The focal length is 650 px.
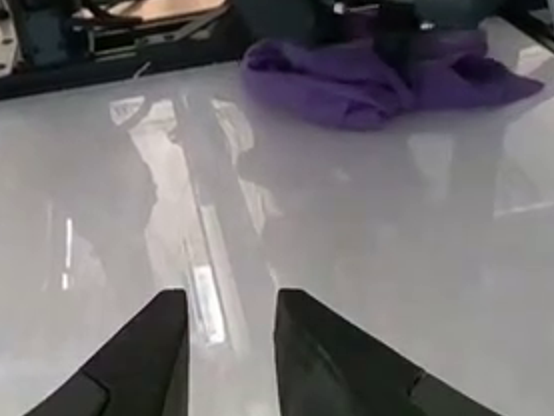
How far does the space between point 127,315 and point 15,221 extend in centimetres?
11.3

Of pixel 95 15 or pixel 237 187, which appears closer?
pixel 237 187

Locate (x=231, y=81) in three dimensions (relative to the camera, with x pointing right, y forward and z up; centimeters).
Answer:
(-3.6, 48.9, 9.5)

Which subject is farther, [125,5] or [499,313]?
[125,5]

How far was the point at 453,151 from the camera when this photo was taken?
399 millimetres

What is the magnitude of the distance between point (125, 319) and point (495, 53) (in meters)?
0.342

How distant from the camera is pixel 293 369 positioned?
0.298ft

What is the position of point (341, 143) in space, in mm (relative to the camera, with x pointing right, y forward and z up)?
(38, 412, 40)

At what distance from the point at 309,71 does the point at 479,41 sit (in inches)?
4.13

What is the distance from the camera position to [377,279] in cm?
31.7

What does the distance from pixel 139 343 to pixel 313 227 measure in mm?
271

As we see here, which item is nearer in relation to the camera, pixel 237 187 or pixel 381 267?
pixel 381 267

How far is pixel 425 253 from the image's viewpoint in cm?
33.0

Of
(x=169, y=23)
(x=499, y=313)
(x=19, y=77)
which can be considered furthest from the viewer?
(x=169, y=23)

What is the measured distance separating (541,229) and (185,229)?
0.179 metres

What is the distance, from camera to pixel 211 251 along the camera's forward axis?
33.7 centimetres

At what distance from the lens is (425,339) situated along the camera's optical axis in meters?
0.288

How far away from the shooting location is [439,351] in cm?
28.3

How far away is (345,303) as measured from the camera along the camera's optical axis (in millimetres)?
306

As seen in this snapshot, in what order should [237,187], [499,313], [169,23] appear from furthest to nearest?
[169,23]
[237,187]
[499,313]

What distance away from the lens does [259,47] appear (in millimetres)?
447

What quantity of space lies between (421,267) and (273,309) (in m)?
0.075

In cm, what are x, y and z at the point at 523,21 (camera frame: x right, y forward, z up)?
(18.9, 53.9, 14.6)
